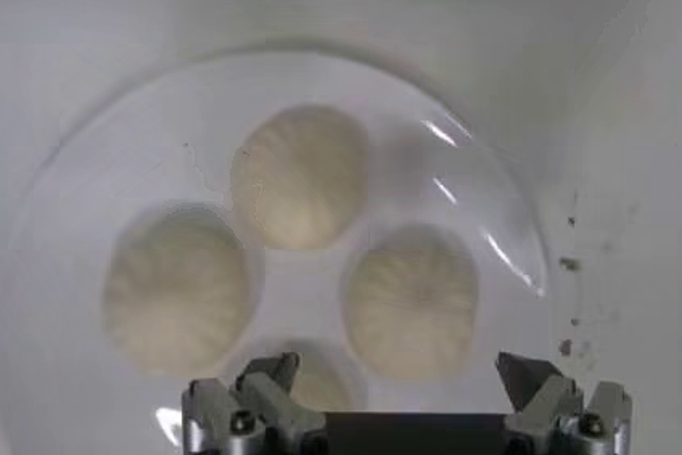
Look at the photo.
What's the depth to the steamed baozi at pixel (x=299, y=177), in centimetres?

Approximately 32.2 cm

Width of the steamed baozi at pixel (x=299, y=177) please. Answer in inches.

Approximately 3.3 in

